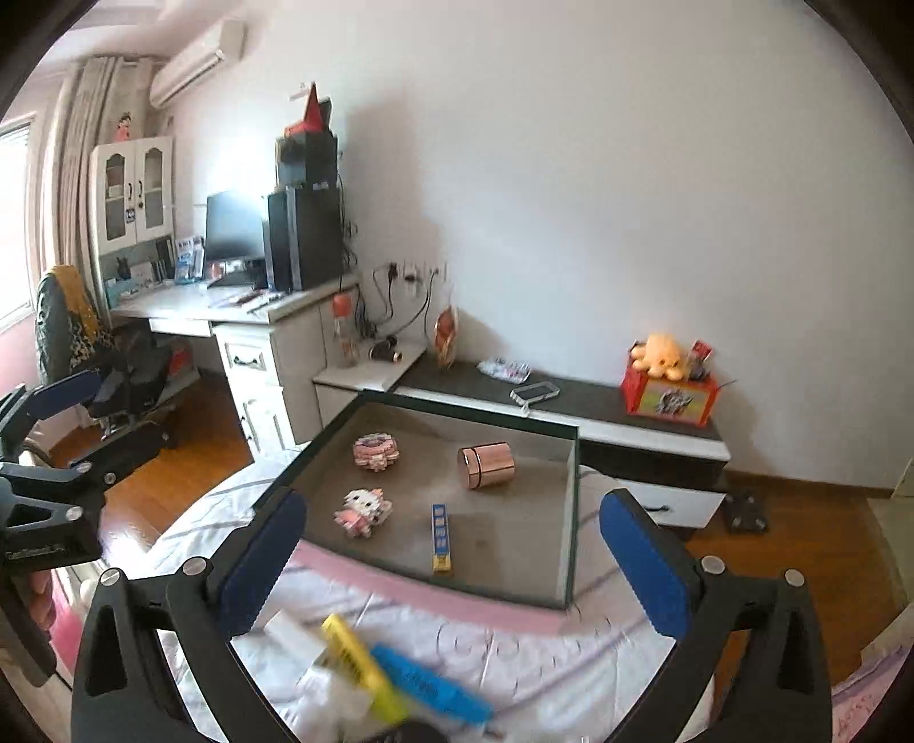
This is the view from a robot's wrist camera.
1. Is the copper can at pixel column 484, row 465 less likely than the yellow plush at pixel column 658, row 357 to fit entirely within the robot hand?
No.
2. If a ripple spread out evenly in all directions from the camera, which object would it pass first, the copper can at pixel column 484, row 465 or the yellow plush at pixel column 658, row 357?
The copper can.
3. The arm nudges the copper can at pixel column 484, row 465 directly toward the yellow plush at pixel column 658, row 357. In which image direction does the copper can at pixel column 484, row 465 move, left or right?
Right.
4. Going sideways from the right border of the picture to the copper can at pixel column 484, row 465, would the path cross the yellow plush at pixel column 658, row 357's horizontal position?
Yes.
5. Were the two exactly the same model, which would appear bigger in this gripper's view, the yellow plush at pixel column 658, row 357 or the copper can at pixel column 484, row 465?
The copper can.
